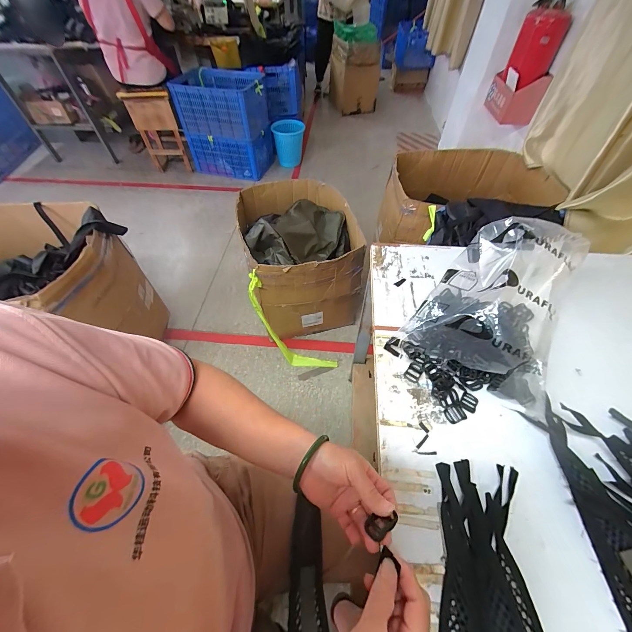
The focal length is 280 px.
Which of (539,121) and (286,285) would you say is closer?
(286,285)

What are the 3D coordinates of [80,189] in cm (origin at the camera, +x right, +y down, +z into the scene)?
(-176.7, -94.8, 210.5)

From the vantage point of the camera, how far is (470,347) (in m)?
0.517

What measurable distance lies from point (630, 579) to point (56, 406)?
629 millimetres

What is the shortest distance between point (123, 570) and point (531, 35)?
2.094 m

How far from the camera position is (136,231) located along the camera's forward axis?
1.745m

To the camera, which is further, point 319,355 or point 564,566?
point 319,355

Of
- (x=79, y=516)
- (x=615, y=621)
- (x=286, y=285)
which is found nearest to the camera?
(x=79, y=516)

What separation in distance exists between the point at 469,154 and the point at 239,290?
4.504 ft

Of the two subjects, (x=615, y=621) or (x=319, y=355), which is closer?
(x=615, y=621)

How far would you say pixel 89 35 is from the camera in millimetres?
1650

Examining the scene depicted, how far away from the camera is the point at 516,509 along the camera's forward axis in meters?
0.390

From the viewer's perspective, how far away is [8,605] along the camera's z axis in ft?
0.395

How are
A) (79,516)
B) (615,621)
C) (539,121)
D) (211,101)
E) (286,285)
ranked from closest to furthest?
(79,516), (615,621), (286,285), (539,121), (211,101)

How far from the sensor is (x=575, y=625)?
0.322m

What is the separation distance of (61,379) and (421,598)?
35.1 centimetres

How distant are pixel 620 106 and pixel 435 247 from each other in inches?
39.95

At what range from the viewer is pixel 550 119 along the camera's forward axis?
117.5 cm

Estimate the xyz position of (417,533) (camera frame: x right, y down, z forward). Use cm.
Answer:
(13.7, 29.3, 37.8)

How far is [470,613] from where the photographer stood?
0.323 m

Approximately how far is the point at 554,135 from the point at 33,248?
207.2 centimetres

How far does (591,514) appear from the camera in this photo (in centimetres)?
36.8

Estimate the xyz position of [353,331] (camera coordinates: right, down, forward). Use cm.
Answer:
(19.0, 7.7, 143.3)
